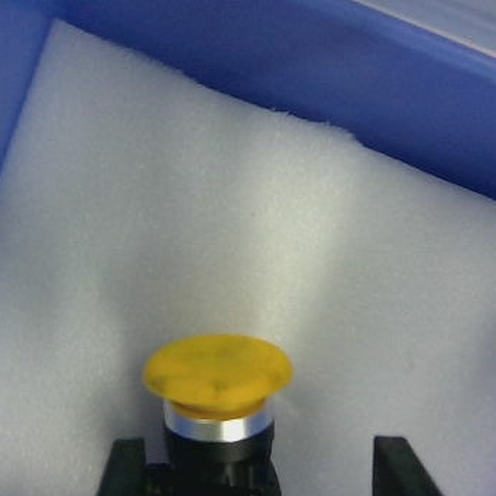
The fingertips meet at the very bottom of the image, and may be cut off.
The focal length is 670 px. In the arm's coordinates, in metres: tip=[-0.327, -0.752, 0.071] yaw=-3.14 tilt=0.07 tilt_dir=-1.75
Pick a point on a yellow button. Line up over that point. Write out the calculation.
Yellow button: pixel (216, 379)
Spot straight below the gripper: (254, 456)
Gap right in the picture ≈ -0.009 m
Gap up in the picture ≈ 0.019 m
Picture right, in the arm's axes = (cos(yaw), sin(yaw)) = (cos(-3.14), sin(-3.14)) = (-1.000, -0.002)
Picture up, in the arm's axes = (-sin(yaw), cos(yaw)) = (0.002, -1.000)
Move = gap right × picture right + gap up × picture up = -0.009 × (-1.000, -0.002) + 0.019 × (0.002, -1.000) = (0.009, -0.019) m
Goal = tip + move = (-0.327, -0.752) + (0.009, -0.019) = (-0.318, -0.771) m
Distance to move = √(0.009² + (-0.019)²) = 0.021 m
Lined up before moving (within 0.02 m)? 0.021 ≥ 0.02, so no
